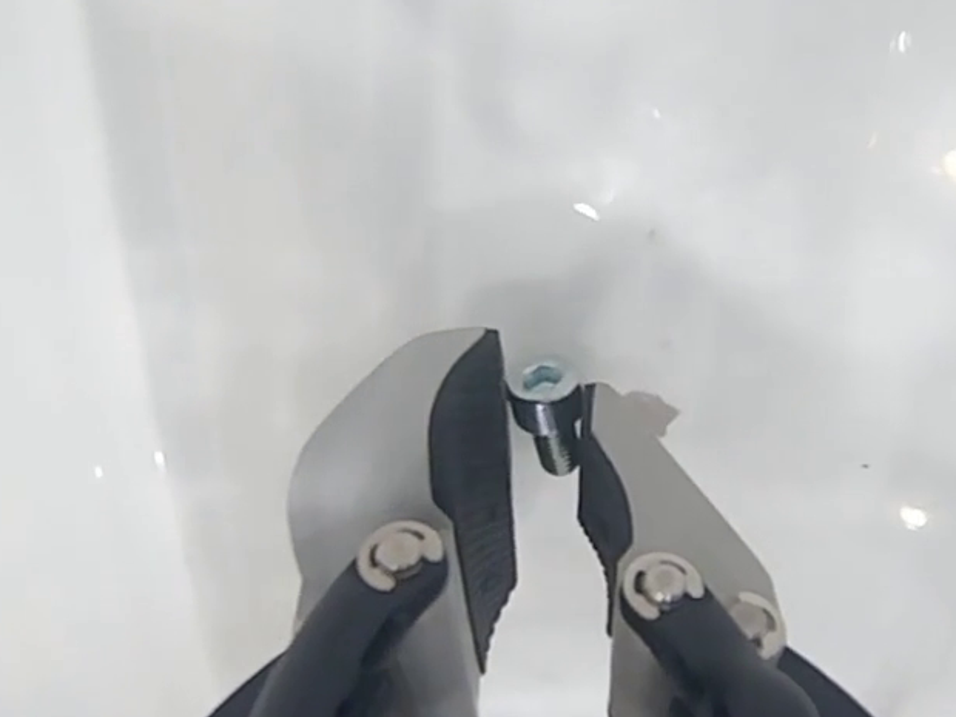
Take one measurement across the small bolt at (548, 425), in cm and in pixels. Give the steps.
True size ≈ 2.0 cm
Endpoints: (544, 361), (551, 473)
Size in pixels = √((551 − 544)² + (473 − 361)²) = 112 px
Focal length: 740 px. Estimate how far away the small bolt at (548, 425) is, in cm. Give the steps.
Depth = focal length × true size / size in pixels = 740 × 2.0 / 112 = 13.2 cm
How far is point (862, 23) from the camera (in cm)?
11.1
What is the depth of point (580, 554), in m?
0.152
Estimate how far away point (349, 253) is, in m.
0.115
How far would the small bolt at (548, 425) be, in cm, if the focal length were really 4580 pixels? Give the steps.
Depth = focal length × true size / size in pixels = 4580 × 2.0 / 112 = 81.8 cm
